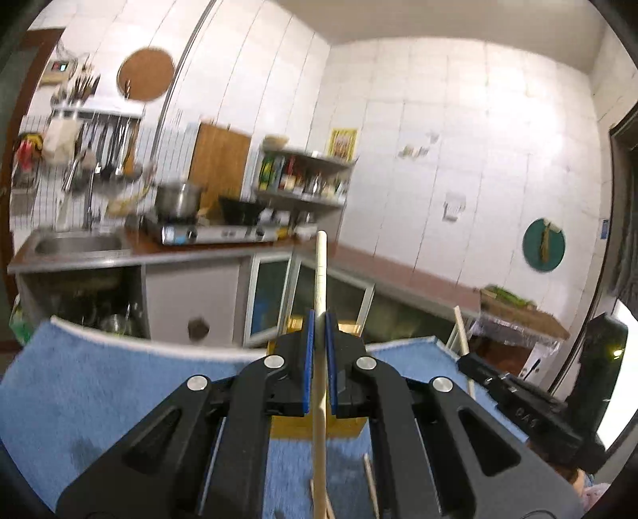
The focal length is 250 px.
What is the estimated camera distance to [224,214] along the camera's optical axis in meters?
1.357

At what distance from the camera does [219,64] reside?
3.870 ft

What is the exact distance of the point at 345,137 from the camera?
188.2 cm

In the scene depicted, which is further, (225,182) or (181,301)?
(225,182)

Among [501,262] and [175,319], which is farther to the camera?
[501,262]

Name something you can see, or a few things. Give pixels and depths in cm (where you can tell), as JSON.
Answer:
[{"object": "pale wooden chopstick", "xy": [321, 272], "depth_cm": 14.0}, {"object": "sink", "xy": [76, 244]}, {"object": "blue towel", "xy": [112, 383]}]

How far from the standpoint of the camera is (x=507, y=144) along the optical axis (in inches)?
45.93

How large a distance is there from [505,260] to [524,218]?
31.1cm

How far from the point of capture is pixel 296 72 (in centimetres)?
170.4

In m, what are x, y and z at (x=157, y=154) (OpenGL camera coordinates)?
(-0.938, 0.582, -1.119)

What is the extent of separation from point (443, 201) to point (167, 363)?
1.689 metres

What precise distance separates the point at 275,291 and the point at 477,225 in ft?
4.514

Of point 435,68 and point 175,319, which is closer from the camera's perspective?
point 175,319

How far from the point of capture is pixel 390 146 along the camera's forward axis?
167.5cm

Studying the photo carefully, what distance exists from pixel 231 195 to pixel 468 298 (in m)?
1.650

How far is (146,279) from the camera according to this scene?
0.829 meters

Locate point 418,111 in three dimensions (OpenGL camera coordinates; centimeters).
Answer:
(74.5, 107.3, -151.1)

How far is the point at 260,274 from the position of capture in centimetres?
133.9
